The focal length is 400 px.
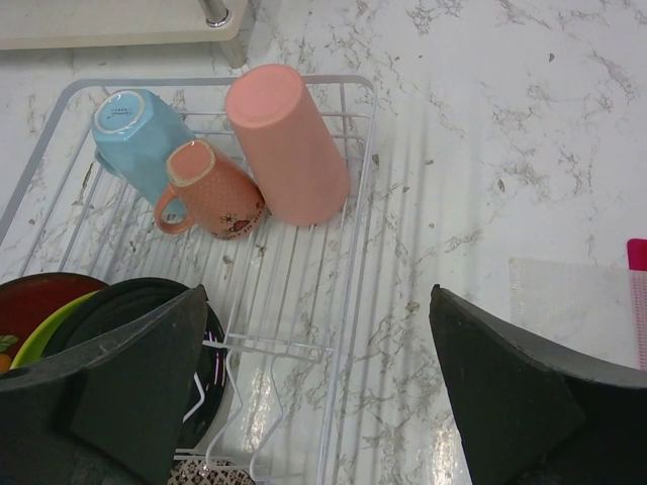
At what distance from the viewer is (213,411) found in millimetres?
337

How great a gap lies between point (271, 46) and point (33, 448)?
53.8 cm

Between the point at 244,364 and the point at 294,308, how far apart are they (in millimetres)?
69

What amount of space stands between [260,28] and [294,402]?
0.472 m

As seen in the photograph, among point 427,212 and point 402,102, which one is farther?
point 402,102

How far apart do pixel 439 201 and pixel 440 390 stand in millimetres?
177

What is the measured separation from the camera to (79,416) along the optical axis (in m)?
0.072

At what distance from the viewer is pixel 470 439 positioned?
0.357ft

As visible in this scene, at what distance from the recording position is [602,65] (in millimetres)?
419

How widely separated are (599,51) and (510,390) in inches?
19.38

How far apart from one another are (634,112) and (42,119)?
0.715m

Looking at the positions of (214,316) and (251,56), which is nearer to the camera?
(214,316)

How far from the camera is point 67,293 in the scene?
32.3 cm

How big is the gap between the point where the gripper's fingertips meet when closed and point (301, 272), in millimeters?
238

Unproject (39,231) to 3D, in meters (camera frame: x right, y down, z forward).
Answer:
(-0.333, -0.014, 0.461)

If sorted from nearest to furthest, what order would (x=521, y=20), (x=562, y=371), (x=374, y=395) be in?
(x=562, y=371) → (x=374, y=395) → (x=521, y=20)

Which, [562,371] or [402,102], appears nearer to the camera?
[562,371]

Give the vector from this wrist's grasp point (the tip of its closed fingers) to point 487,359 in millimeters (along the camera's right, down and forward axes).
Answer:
(43, 8, -52)

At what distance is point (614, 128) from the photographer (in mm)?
389

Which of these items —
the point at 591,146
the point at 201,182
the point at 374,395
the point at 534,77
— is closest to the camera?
the point at 201,182

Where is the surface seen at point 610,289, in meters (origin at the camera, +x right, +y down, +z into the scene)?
(0.247, 0.039, 0.335)

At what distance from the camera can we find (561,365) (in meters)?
0.077

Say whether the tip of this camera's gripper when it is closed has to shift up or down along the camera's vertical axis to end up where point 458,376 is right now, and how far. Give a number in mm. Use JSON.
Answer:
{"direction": "down", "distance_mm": 19}

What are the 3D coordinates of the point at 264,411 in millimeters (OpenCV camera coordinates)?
(-51, 148, 347)

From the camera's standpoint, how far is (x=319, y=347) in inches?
13.88

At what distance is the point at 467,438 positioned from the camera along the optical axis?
11.1 centimetres

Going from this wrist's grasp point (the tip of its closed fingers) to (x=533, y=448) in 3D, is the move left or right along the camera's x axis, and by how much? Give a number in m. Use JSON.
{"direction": "right", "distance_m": 0.044}
